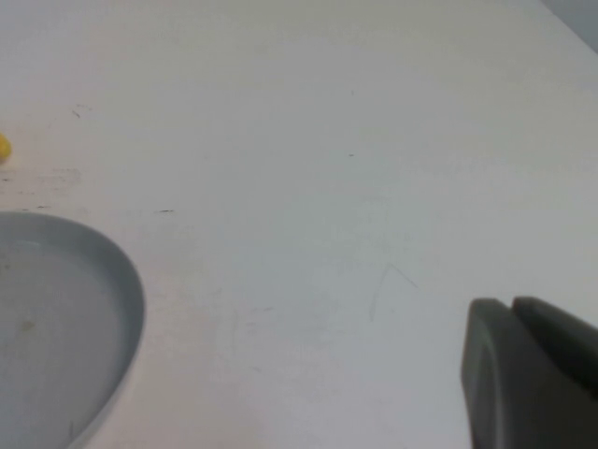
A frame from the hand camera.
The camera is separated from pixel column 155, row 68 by 0.53 meters.
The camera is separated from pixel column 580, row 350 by 0.09 meters.
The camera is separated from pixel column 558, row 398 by 0.08 meters.
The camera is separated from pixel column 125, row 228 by 0.36 meters.
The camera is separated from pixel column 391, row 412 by 0.27 meters.
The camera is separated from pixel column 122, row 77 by 0.51 meters.
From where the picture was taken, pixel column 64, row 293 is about 0.31 meters away.
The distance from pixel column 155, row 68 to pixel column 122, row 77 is 0.03 meters.
